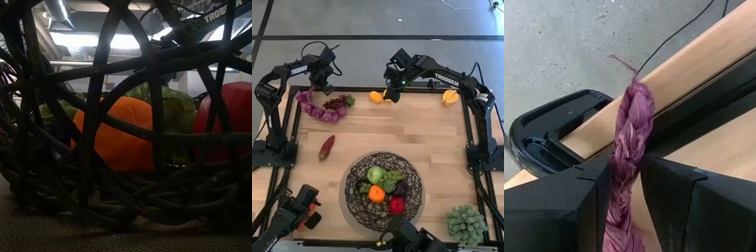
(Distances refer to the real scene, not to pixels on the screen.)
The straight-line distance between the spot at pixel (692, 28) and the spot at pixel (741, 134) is 76.4cm.
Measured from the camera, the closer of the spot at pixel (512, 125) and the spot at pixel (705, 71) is the spot at pixel (705, 71).
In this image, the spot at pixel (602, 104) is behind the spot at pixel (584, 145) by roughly 6.6cm.
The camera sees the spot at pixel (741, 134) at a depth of 12.6cm.
